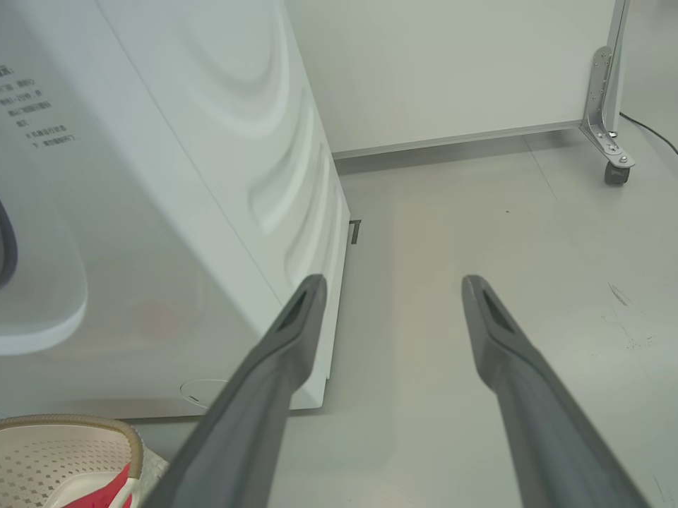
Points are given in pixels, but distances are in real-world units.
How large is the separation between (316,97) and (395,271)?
443 mm

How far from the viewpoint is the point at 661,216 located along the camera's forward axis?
594 millimetres

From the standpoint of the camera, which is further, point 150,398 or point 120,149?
point 150,398

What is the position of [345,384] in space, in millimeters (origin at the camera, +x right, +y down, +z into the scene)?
(8, 201, 524)

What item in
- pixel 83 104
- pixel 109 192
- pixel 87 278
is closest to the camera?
pixel 83 104

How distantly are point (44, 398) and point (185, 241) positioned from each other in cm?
42.4

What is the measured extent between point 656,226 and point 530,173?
0.289m

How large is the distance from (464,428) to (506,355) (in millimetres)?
426

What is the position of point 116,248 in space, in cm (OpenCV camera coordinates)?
(-16.7, -0.4, 27.8)

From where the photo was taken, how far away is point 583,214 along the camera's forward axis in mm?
653

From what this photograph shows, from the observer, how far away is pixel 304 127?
0.592 m

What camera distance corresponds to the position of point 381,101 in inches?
31.78

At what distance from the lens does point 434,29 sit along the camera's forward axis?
2.295ft

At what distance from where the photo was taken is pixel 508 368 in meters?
0.072

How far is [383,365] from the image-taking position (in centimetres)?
52.9

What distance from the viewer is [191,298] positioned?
31.6cm

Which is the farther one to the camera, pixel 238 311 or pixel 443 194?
pixel 443 194

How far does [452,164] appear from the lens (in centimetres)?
90.9

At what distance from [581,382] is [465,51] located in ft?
2.179

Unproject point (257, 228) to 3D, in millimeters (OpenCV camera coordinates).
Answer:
(-85, -25, 373)

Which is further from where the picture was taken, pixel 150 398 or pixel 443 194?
pixel 443 194

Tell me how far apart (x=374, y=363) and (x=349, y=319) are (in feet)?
0.333

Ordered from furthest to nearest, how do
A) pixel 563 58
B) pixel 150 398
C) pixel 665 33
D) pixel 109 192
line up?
pixel 665 33, pixel 563 58, pixel 150 398, pixel 109 192
